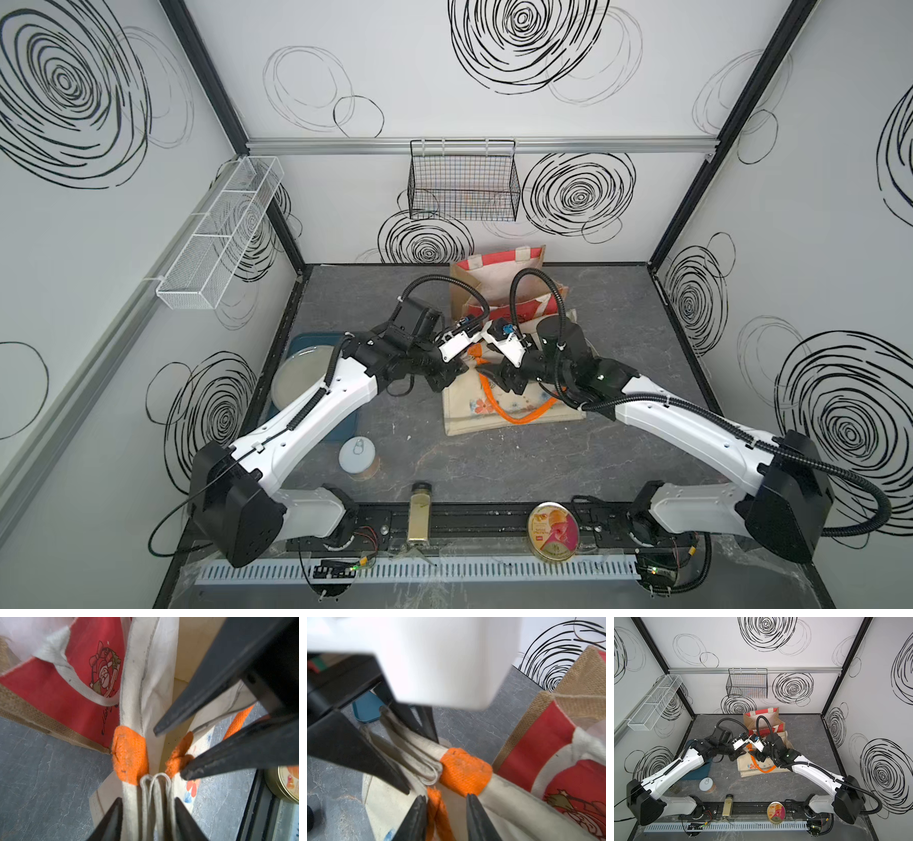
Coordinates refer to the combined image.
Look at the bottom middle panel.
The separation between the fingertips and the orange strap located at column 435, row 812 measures 1 centimetre.
